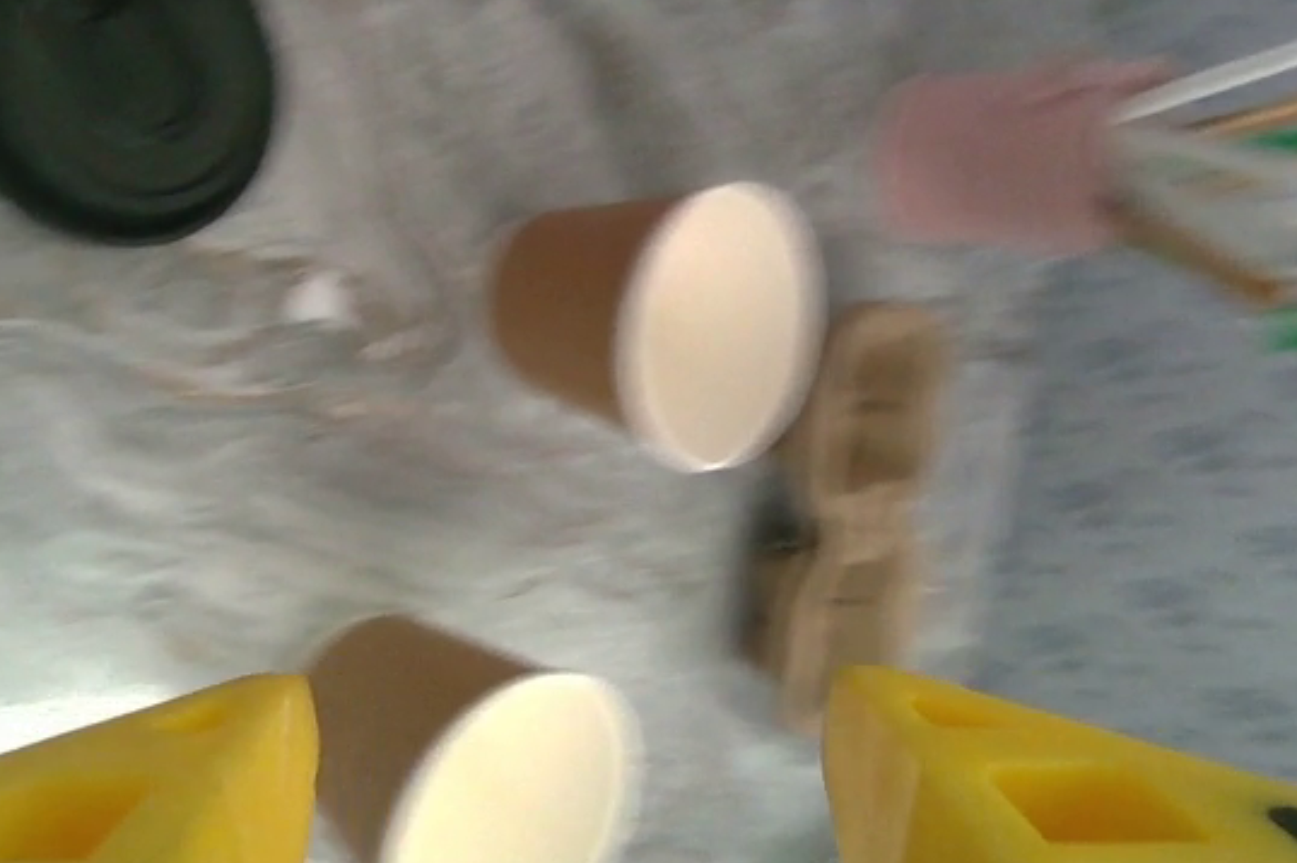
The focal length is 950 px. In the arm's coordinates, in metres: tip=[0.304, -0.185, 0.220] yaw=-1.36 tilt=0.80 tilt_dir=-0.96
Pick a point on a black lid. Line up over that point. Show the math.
Black lid: pixel (102, 78)
Spot straight below the gripper: (14, 413)
Gap right in the picture ≈ 0.022 m
Gap up in the picture ≈ 0.084 m
Picture right, in the arm's axes = (cos(yaw), sin(yaw)) = (cos(-1.36), sin(-1.36)) = (0.209, -0.978)
Picture up, in the arm's axes = (-sin(yaw), cos(yaw)) = (0.978, 0.209)
Move = gap right × picture right + gap up × picture up = 0.022 × (0.209, -0.978) + 0.084 × (0.978, 0.209) = (0.087, -0.004) m
Target = tip + move = (0.304, -0.185) + (0.087, -0.004) = (0.391, -0.189) m
Distance to move = √(0.087² + (-0.004)²) = 0.087 m
Lined up before the move (within 0.02 m)? 0.087 ≥ 0.02, so no
